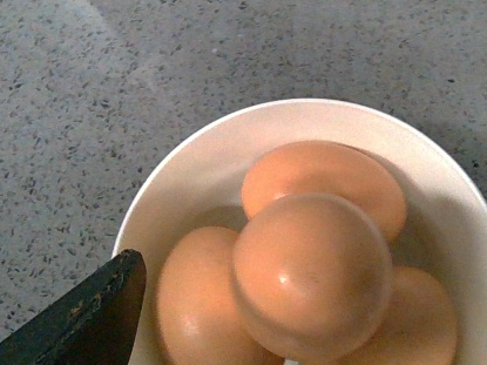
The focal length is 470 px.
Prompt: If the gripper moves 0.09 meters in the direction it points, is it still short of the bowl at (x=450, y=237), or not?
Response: No

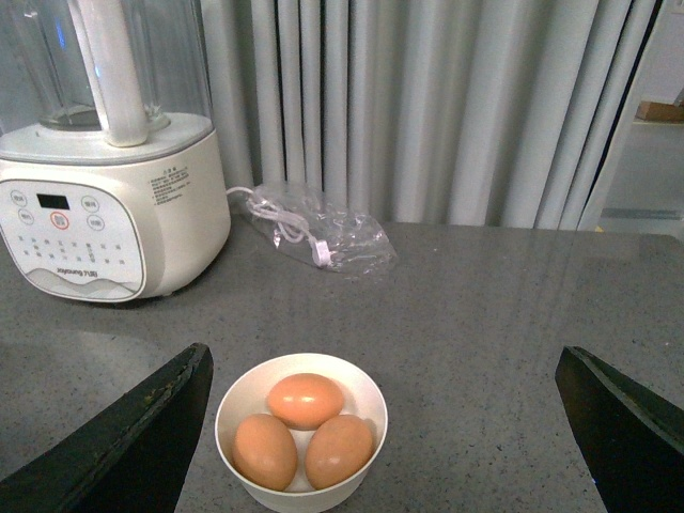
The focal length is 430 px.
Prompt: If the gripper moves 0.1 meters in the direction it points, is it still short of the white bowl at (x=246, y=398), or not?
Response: Yes

